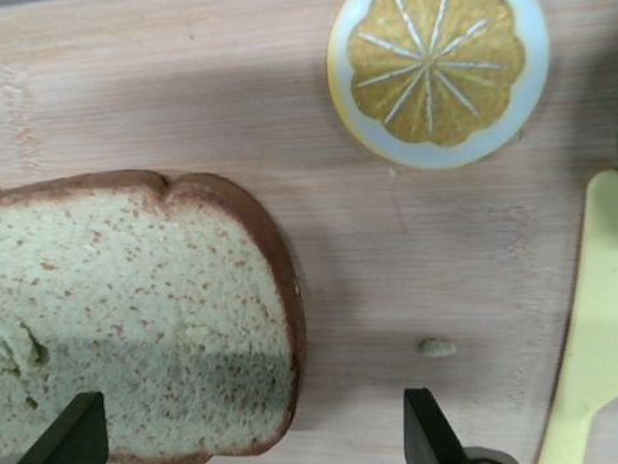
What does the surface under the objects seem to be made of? It seems to be made of wood or bamboo.
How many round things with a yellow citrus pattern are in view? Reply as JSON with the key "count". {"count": 1}
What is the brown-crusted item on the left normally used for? It is normally eaten, for example as toast or in a sandwich.
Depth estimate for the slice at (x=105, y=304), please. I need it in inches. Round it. 7
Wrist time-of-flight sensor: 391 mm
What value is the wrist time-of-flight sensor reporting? 391 mm
